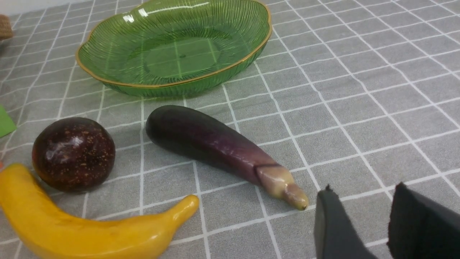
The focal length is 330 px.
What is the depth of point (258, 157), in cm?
25.5
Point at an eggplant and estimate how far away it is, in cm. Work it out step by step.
Location: (182, 130)
Edge pixels: (223, 170), (240, 134)
Size in pixels = sqrt((240 - 223)**2 + (170 - 134)**2) = 40 px
Real size ~ 3.3 cm
Distance from the camera = focal length * real size / size in pixels = 330 * 3.3 / 40 = 27.2 cm
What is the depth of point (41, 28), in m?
0.585
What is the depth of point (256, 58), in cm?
38.9
